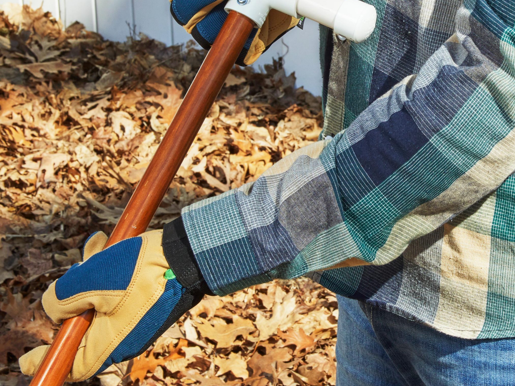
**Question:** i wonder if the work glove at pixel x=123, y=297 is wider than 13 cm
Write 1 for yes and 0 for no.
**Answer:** 0

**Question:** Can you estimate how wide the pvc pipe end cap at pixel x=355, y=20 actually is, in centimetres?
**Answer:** 4.0 cm.

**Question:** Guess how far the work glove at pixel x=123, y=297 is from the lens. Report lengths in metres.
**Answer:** 0.886 m.

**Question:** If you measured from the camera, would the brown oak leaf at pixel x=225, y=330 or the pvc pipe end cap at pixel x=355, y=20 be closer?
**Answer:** The pvc pipe end cap.

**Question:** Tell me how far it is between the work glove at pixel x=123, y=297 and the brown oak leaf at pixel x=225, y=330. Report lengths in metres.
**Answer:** 0.838 m.

